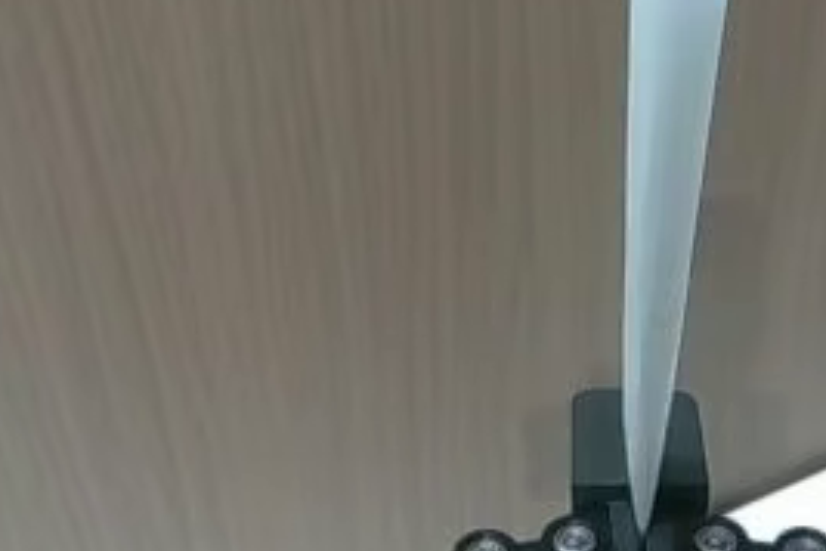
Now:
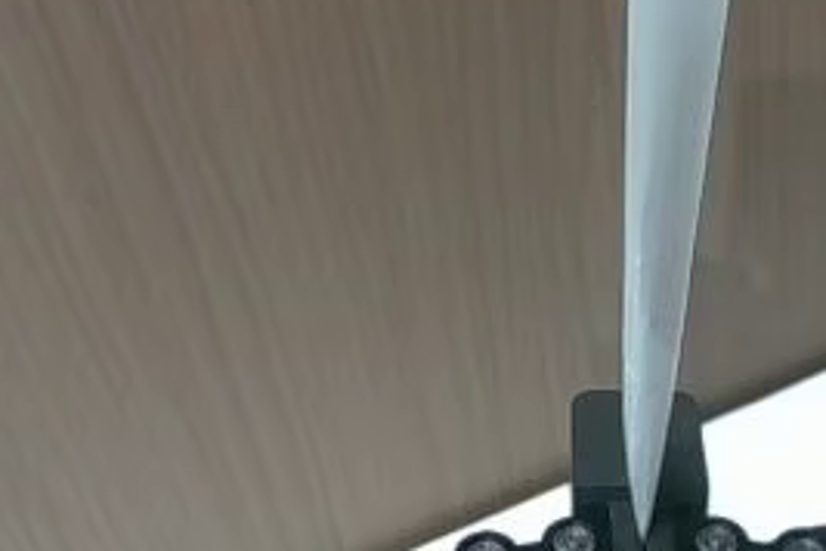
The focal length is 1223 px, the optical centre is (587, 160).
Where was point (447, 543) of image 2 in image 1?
out of view
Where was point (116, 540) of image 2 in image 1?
out of view
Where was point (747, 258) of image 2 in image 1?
hidden
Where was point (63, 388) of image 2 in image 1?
[36, 533]
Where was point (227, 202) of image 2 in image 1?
[200, 368]
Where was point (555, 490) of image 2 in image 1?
out of view
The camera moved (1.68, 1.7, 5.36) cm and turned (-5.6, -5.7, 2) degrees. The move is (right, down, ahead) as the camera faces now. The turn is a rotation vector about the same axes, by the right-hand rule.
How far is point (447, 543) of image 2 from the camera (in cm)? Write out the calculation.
In image 1: out of view, so can't triangulate
Depth by eye ≈ 40.0 cm
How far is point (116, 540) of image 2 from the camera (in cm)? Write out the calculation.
In image 1: out of view, so can't triangulate
Depth by eye ≈ 34.3 cm
